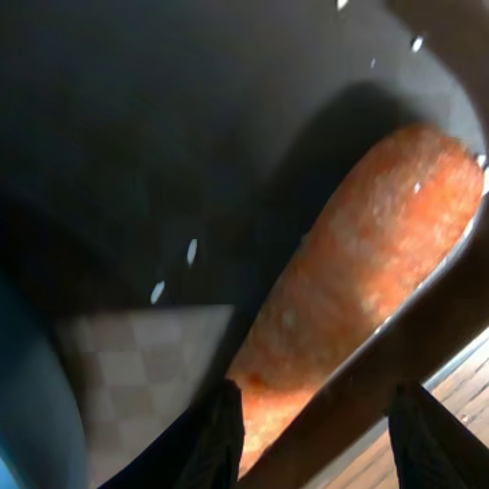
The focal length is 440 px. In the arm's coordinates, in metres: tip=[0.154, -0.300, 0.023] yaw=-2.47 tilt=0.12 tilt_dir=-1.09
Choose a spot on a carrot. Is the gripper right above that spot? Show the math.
Carrot: pixel (349, 285)
Where the gripper would land: (306, 381)
Offset right in the picture ≈ 0.009 m
Offset up in the picture ≈ 0.026 m
Picture right, in the arm's axes = (cos(yaw), sin(yaw)) = (cos(-2.47), sin(-2.47)) = (-0.783, -0.622)
Picture up, in the arm's axes = (-sin(yaw), cos(yaw)) = (0.622, -0.783)
Move = offset right * picture right + offset up * picture up = 0.009 * (-0.783, -0.622) + 0.026 * (0.622, -0.783) = (0.009, -0.026) m
Goal = tip + move = (0.154, -0.300) + (0.009, -0.026) = (0.163, -0.326) m
Length of the move = sqrt(0.009^2 + (-0.026)^2) = 0.028 m
Lined up (within 0.02 m)? 0.028 >= 0.02, so no
